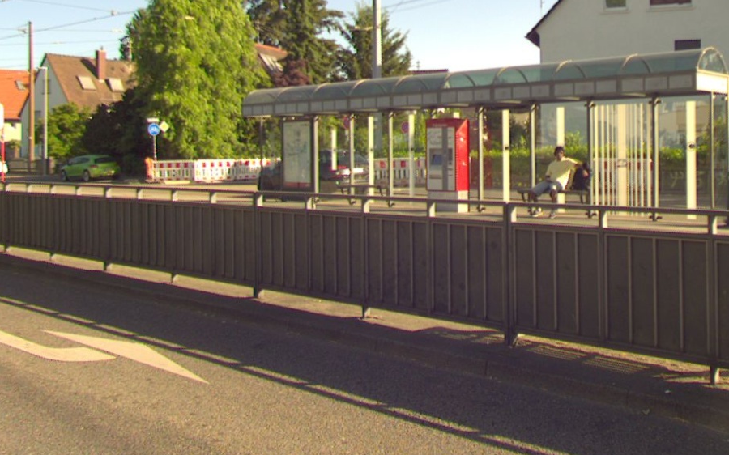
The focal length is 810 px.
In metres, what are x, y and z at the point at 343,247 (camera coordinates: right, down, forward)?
(-0.16, 0.15, 6.63)

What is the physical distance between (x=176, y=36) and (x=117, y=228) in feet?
120

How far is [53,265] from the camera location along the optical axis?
10.2 m

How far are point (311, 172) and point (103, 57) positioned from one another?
58.6 metres

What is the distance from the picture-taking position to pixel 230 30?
47442 millimetres

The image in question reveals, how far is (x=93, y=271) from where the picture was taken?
9.69 metres

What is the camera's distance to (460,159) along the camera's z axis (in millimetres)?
17294

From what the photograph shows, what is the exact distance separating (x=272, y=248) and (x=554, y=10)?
29916 millimetres

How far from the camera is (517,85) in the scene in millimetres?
14941

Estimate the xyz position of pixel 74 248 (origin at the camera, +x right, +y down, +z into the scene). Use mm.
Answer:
(-3447, 222, 10146)

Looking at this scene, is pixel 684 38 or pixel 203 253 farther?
pixel 684 38

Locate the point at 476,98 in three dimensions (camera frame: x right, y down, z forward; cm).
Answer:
(221, -247, 1567)

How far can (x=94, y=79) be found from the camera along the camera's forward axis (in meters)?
74.0

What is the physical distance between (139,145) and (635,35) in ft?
99.6

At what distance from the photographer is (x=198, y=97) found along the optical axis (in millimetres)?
45154

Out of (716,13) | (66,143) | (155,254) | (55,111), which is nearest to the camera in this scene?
(155,254)

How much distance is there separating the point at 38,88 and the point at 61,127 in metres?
13.4

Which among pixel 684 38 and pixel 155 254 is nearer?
pixel 155 254

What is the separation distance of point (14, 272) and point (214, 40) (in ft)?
121

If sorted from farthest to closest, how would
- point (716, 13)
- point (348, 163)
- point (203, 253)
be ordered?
point (716, 13) > point (348, 163) > point (203, 253)

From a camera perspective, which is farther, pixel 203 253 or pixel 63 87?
pixel 63 87

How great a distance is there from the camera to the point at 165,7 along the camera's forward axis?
145 feet

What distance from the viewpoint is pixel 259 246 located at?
7.46 metres
